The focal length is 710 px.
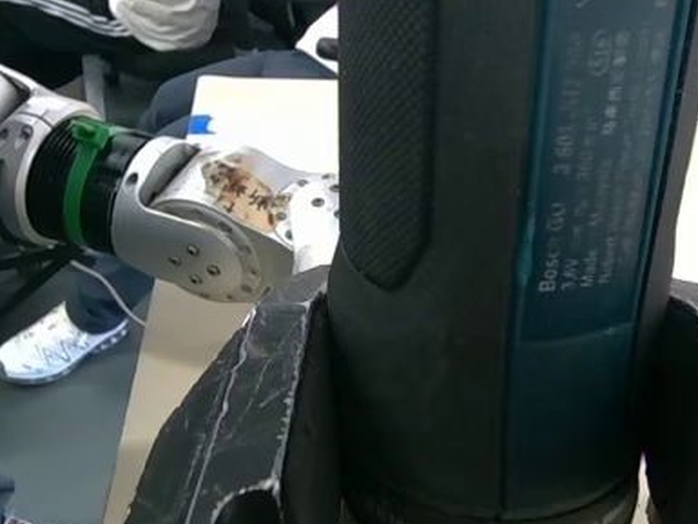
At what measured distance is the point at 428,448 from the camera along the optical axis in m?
0.073

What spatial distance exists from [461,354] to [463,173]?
1.8cm

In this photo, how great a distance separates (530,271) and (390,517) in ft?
0.112

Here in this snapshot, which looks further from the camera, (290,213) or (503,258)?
(290,213)

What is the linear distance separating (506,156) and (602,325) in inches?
0.77

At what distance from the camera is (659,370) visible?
0.074 m

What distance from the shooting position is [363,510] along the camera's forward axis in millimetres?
82

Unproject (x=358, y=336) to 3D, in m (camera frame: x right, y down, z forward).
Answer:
(0.001, 0.007, 0.073)

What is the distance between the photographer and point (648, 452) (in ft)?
0.256

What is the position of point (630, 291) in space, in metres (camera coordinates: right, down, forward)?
(0.026, 0.003, 0.064)

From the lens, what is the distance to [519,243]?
60mm

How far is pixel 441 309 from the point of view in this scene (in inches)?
2.56

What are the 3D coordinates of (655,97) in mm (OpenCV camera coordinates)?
(26, -14, 56)

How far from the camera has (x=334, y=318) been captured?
7.7cm

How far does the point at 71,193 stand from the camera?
301mm

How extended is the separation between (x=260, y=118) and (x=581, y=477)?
56.6cm

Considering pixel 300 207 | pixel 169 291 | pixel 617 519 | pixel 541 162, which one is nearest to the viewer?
pixel 541 162

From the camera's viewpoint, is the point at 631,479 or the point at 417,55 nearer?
the point at 417,55

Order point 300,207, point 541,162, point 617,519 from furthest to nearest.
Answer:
point 300,207 > point 617,519 > point 541,162

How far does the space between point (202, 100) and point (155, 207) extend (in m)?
0.376

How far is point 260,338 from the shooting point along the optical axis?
0.237 feet

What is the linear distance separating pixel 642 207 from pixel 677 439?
26 mm

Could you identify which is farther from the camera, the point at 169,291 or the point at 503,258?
the point at 169,291
